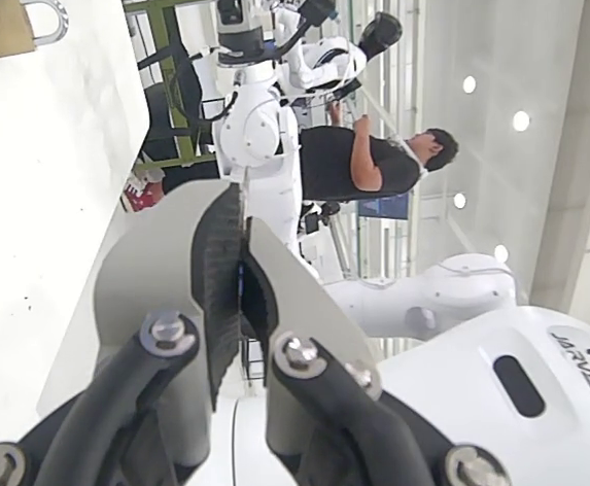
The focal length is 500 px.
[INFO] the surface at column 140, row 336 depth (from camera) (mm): 86
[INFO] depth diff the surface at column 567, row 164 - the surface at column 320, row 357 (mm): 4131
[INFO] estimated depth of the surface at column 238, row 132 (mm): 614
